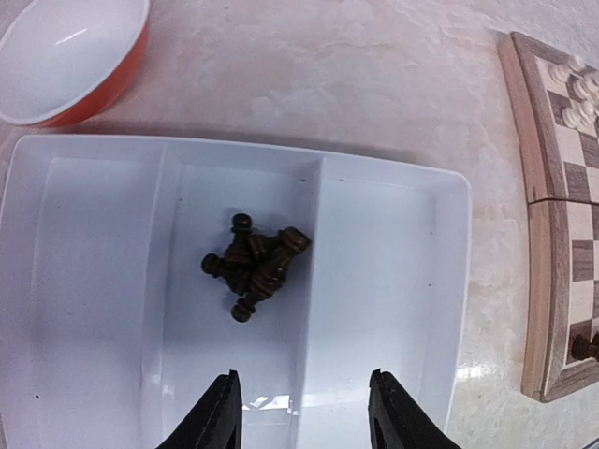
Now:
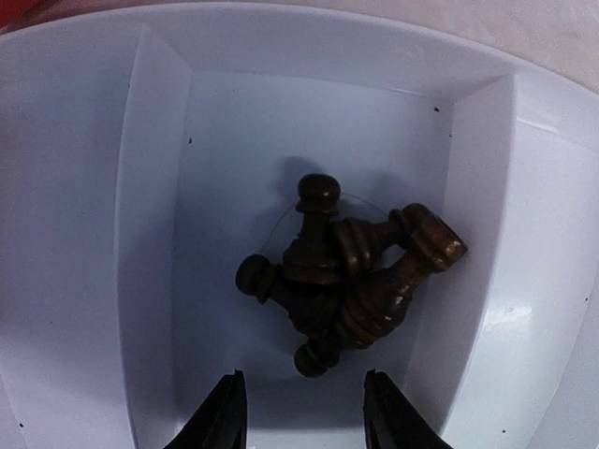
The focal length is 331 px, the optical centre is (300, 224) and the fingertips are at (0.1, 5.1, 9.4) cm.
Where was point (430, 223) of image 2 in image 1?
[291, 231]
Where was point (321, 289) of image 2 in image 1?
[241, 266]
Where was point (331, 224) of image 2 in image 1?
[247, 236]
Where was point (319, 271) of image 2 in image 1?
[240, 256]
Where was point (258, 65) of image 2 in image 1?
[214, 163]
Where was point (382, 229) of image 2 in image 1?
[272, 239]
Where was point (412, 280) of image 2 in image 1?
[285, 259]
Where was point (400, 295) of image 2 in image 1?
[280, 267]
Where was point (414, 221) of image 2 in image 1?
[285, 232]
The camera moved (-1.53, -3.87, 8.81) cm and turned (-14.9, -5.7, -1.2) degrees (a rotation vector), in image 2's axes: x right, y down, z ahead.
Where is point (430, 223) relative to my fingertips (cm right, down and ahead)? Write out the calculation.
Same point in image 1: (291, 231)
Lens distortion: too large to triangulate
Depth ≈ 8.3 cm
Right of the camera ≈ 3.4 cm
Down from the camera ≈ 0.0 cm
Offset = (right, down, depth) - fingertips = (3.4, 0.0, 8.3) - (0.1, 5.1, 9.4) = (3.3, -5.1, -1.1) cm
Is that point where the fingertips would close? no
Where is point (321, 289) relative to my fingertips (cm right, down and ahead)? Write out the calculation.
Same point in image 1: (241, 266)
Lens distortion: small
With the camera's turn undone = (241, 266) rotated by (14.9, 5.7, 1.2) degrees = (275, 178)
Shift in y = 178 - 289 = -111 px
Pixels from centre = 178 - 224 = -46 px
Depth = (focal length · move down - pixels from centre · move ahead) / shift = (331 · (-3.87) - (-46) · 8.81) / (-111) = (-1280.97 - (-405.26)) / (-111) = -875.71 / (-111) = 7.9 cm
Right of the camera = (x - centre x) · depth / focal length = (321 - 300) · 7.9 / 331 = 0.5 cm
Down from the camera = (y - centre y) · depth / focal length = (289 - 224) · 7.9 / 331 = 1.6 cm
Offset = (right, down, depth) - fingertips = (0.5, 1.6, 7.9) - (0.1, 5.1, 9.4) = (0.4, -3.5, -1.5) cm
Is that point where the fingertips would close? no
